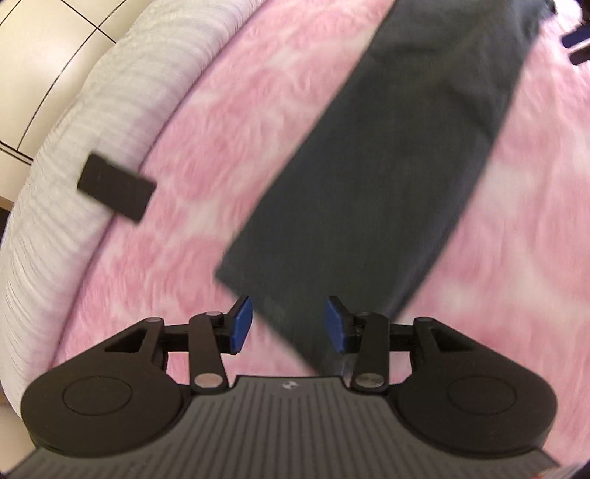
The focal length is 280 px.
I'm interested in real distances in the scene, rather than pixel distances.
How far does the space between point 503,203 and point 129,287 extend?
0.450 meters

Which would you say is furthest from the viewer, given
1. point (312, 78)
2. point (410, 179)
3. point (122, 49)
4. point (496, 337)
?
point (122, 49)

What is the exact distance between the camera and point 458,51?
0.721ft

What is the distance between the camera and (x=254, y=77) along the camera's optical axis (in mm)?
350

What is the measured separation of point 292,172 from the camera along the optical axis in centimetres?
25.4

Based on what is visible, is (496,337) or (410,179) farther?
(410,179)

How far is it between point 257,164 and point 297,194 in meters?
0.073

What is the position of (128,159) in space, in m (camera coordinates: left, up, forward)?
(0.263, 0.129, 0.376)

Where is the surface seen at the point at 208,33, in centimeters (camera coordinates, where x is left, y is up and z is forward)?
(14.6, 36.4, 37.0)

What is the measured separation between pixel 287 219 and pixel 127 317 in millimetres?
271

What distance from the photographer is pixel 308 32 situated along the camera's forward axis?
33.8cm

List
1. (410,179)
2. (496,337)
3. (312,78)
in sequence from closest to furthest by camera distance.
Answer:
(496,337) < (410,179) < (312,78)

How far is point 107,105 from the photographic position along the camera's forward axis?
1.134 feet

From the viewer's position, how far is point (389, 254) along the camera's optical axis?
0.194m

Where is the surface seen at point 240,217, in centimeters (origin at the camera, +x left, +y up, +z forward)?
(5.1, 2.2, 27.7)

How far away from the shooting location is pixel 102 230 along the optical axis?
39.3 cm

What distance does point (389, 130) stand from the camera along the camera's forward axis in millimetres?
219

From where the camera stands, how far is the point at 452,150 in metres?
0.194

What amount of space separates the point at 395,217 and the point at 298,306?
10.5 centimetres

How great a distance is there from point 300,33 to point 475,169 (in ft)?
1.124

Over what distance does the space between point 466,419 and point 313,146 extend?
24.7 cm

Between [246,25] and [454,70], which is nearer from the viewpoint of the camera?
[454,70]

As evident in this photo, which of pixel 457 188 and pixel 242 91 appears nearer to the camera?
pixel 457 188
